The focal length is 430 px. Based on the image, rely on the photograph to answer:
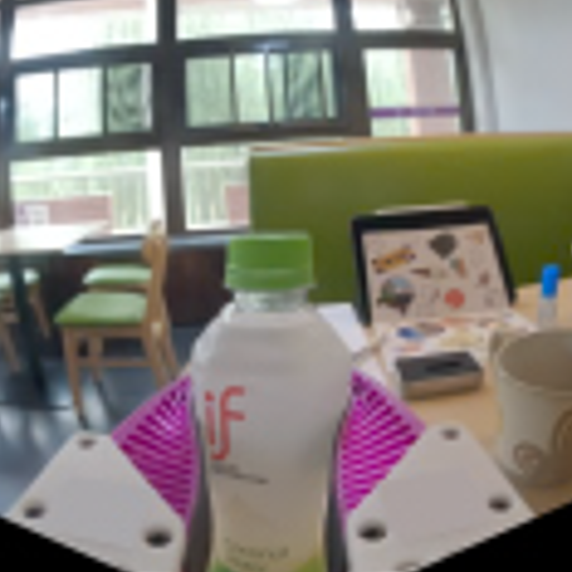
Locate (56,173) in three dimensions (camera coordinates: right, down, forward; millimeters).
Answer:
(-1713, -774, 2779)

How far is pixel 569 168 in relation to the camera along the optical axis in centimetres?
110.4

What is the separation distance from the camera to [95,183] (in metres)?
2.86

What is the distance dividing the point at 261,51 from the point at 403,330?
2.82 metres

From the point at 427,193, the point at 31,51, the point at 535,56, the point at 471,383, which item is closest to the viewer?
the point at 471,383

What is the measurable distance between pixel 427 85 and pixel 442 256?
2.84 meters

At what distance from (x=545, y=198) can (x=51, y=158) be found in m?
3.09

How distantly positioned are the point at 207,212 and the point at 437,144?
2.18 metres

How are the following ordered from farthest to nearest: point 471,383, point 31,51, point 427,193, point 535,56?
point 31,51, point 535,56, point 427,193, point 471,383

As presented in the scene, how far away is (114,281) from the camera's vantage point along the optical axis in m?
2.28

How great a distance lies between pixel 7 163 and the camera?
2.60 m

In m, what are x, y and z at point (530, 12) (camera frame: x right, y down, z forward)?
(1.503, -1.528, 1.838)

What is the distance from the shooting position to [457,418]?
345 mm

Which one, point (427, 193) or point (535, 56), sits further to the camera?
point (535, 56)

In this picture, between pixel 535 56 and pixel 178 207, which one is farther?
pixel 178 207

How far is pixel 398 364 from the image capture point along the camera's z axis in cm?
43.0

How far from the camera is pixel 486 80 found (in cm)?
266.2

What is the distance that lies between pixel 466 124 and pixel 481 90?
0.995 feet

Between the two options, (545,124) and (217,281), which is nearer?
(545,124)

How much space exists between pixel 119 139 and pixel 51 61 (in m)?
0.86

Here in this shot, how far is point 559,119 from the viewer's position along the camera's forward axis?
1889 mm

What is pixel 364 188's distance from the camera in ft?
3.82

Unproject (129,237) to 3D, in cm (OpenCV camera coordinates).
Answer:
(-110.6, -31.9, 288.3)
